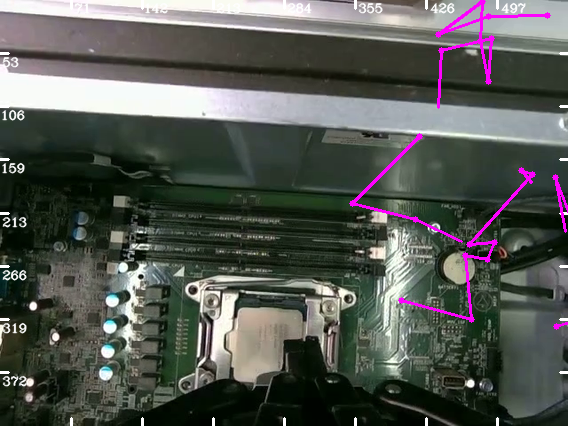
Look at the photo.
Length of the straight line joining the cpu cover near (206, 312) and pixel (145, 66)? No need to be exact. They're about 165 millimeters apart.
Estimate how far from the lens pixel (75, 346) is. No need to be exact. Depth: 206 millimeters.
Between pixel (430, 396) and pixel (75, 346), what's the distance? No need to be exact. Around 197 millimeters, point to point.
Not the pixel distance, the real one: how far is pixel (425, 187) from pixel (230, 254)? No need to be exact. It's about 116 millimeters.
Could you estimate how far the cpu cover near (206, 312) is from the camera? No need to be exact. The cpu cover near (206, 312) sits about 208 millimeters away.
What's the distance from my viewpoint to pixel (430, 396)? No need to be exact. 105 millimeters, roughly.
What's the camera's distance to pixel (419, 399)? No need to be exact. Close to 104 millimeters.
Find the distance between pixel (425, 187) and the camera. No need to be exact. About 183 millimeters.
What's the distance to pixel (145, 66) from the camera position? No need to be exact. I'd say 68 millimeters.
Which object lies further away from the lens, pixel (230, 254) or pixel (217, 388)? Pixel (230, 254) is the more distant one.
